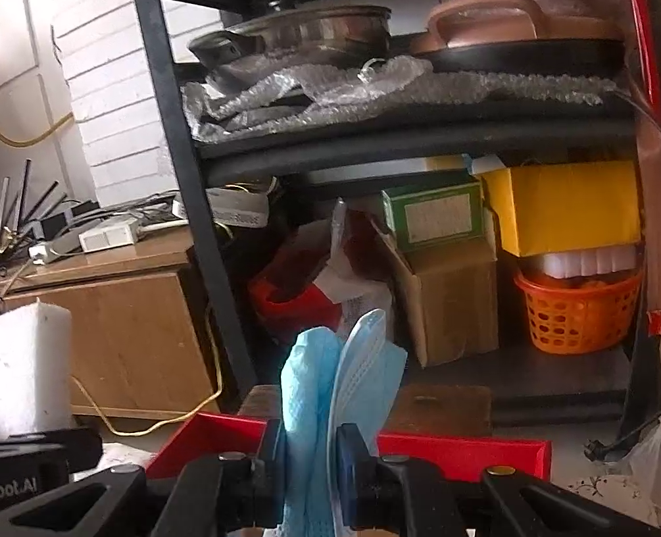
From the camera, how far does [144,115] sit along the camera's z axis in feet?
2.90

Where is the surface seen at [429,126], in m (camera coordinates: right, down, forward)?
(0.106, -0.152, 0.503)

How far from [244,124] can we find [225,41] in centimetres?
9.9

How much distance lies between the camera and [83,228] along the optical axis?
807 mm

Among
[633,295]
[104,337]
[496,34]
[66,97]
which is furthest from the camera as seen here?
[66,97]

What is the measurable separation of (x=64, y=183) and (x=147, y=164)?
11.53 inches

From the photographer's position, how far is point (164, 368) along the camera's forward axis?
689 millimetres

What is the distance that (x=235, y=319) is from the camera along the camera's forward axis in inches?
24.90

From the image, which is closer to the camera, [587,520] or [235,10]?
[587,520]

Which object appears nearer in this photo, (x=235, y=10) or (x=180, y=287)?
(x=180, y=287)

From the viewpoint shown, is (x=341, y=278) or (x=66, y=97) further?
(x=66, y=97)

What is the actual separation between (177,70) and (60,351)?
0.44m

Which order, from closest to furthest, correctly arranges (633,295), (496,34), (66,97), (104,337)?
(496,34), (633,295), (104,337), (66,97)

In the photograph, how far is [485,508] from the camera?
0.08m

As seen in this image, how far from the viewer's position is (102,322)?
27.00 inches

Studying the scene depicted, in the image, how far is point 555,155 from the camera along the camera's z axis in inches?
22.37

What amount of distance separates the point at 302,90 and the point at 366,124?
0.08 meters

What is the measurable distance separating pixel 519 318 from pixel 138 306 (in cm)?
56.7

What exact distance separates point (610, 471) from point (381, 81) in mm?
569

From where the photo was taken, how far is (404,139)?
0.51 metres

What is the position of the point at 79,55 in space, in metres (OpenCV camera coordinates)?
(-0.511, -0.458, 0.857)

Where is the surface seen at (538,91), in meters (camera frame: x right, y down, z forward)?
(0.213, -0.184, 0.448)

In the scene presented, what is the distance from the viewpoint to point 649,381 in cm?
54.1
